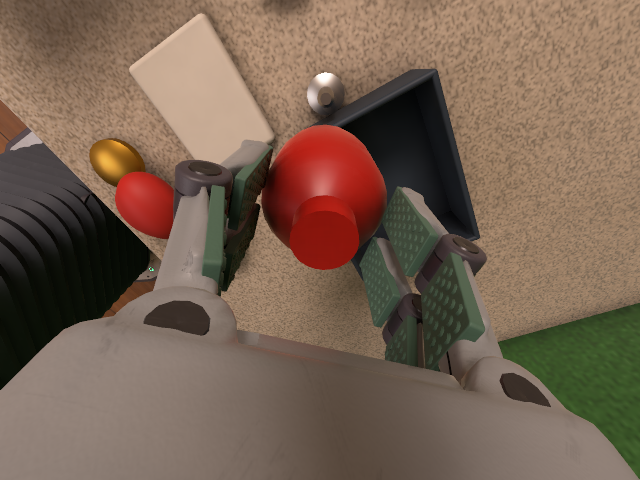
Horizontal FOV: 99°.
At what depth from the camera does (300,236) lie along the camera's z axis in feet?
0.36

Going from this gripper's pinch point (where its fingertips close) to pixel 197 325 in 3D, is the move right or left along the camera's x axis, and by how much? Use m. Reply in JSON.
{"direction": "left", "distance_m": 0.017}

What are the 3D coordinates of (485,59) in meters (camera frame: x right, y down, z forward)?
(0.167, -0.183, 0.278)

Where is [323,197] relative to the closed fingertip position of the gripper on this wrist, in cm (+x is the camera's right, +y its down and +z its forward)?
(0.1, -1.2, -1.5)

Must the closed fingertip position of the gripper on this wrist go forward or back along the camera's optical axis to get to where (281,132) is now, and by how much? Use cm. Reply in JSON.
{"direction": "forward", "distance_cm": 18.9}

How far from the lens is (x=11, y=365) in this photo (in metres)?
0.54

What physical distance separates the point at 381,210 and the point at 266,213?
0.185ft

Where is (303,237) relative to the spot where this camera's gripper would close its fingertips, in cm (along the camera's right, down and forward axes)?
(-0.7, 0.5, -2.0)

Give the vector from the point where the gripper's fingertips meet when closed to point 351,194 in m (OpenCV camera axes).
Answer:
(0.013, -0.014, -0.011)

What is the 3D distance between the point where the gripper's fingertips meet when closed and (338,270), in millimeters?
299

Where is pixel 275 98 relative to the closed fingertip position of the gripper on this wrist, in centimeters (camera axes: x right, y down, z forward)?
(-4.9, -14.8, 17.1)

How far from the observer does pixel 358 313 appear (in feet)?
1.54

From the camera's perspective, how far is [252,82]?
0.960 feet

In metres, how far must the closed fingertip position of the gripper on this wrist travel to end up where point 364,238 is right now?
0.02

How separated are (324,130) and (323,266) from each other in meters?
0.07

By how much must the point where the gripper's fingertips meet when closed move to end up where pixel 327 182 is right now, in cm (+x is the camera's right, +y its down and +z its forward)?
(0.3, -1.8, -1.3)

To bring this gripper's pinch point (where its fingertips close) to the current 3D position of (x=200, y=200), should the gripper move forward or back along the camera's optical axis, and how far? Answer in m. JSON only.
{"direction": "back", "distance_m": 0.061}

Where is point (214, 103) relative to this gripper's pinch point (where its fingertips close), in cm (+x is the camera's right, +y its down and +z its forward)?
(-11.3, -13.9, 16.3)

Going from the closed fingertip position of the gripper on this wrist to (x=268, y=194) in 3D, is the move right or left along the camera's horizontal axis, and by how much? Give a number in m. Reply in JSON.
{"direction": "left", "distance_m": 0.025}

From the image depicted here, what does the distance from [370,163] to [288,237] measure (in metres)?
0.05
